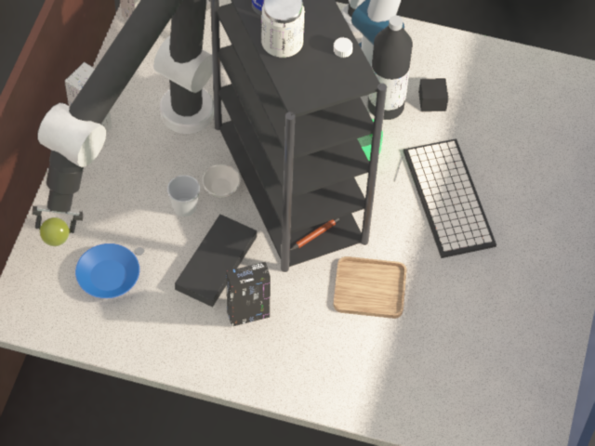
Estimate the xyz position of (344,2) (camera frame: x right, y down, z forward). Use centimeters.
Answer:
(14.3, -67.5, 490.5)

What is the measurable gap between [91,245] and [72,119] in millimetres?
381

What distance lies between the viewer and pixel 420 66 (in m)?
3.879

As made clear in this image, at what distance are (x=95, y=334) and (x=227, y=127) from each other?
2.009 feet

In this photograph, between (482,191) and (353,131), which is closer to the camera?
(353,131)

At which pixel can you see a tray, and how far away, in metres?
(370, 287), 3.537 metres

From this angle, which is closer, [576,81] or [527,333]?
[527,333]

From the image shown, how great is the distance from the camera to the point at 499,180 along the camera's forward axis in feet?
12.152

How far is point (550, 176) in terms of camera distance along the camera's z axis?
3.715 meters

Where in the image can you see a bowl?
(220, 180)

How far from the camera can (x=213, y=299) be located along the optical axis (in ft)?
11.422

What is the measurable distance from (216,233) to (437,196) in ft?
1.685

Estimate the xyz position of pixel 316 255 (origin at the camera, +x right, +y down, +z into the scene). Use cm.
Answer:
(4.2, 7.1, 357.0)

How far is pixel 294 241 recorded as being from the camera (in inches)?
141.27

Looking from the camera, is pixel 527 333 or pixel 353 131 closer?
pixel 353 131

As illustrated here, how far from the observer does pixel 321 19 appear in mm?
3213

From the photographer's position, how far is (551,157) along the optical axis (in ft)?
12.281

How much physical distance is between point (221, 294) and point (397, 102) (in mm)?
631

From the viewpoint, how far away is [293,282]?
3.542 metres
